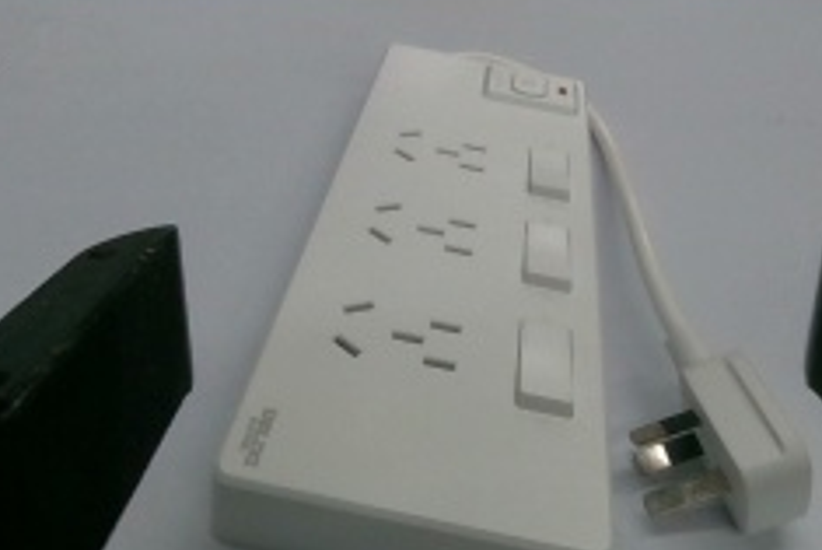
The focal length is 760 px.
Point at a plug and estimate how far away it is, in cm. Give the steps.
Position in the image: (729, 450)
Endpoints: (698, 366), (738, 526)
Span in the image = √((738 - 698)² + (526 - 366)²) = 165 px
Physical span ≈ 3.8 cm
Depth = focal length · physical span / span in the image = 760 · 3.8 / 165 = 17.5 cm
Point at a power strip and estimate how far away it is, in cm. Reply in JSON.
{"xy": [414, 467], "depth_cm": 16.7}
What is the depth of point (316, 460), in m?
0.165
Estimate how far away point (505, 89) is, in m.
0.304
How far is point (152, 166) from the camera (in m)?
0.277
